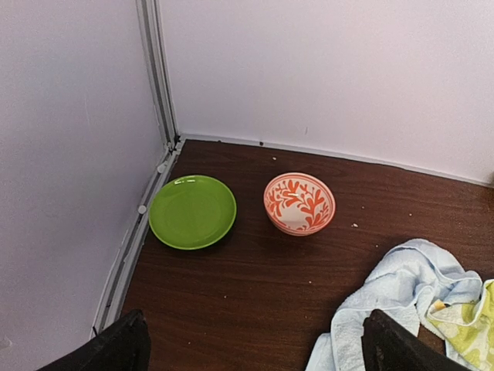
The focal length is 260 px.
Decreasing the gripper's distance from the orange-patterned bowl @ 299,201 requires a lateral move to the right.
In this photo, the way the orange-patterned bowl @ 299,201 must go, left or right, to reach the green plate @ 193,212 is left.
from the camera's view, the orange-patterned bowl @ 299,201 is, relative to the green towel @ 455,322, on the left.
